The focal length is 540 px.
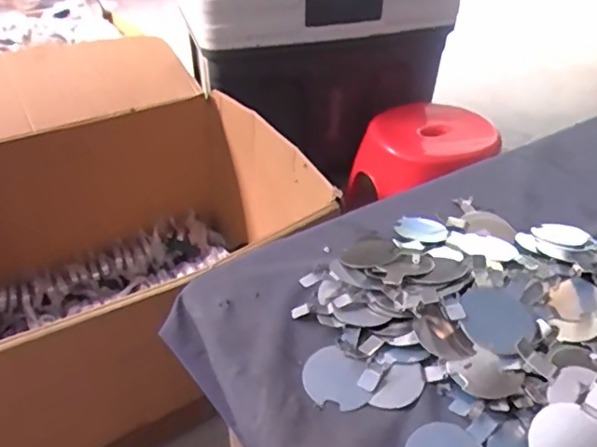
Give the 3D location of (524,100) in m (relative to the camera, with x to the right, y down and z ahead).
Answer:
(0.920, -0.503, 2.225)

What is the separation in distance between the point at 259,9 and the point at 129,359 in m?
0.711

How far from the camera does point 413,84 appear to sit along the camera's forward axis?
1.257 meters

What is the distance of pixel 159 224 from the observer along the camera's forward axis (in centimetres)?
115.2

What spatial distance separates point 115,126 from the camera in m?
1.005

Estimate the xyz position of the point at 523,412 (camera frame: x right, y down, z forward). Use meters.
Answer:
(0.162, 0.136, 0.393)

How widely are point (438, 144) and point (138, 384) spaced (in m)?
0.835

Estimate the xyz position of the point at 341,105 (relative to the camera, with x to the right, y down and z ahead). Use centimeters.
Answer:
(10.1, -27.4, 126.6)

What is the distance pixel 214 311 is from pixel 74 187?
702 mm

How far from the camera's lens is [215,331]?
0.460 metres

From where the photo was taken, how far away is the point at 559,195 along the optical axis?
0.620m

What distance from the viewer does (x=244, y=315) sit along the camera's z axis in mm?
475

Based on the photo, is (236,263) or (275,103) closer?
(236,263)

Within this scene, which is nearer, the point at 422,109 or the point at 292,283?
the point at 292,283

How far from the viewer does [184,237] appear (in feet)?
3.769

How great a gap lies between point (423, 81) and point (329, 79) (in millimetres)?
225

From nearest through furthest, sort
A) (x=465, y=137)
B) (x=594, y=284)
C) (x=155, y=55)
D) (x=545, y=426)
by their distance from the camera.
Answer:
(x=545, y=426)
(x=594, y=284)
(x=155, y=55)
(x=465, y=137)

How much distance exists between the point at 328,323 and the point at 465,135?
0.880 metres

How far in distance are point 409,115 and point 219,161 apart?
0.449 meters

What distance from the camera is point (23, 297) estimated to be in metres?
1.033

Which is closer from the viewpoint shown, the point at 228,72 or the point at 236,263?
the point at 236,263

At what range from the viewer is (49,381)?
636 mm

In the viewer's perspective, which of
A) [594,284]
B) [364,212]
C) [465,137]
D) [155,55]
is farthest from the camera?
[465,137]
